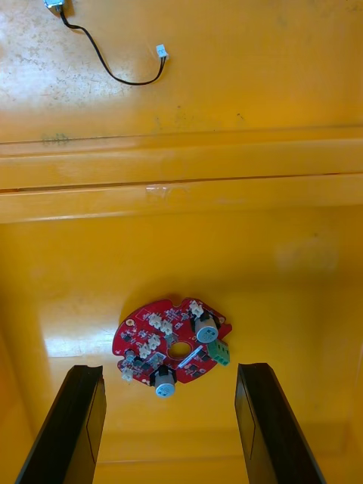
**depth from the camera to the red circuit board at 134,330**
22.3 cm

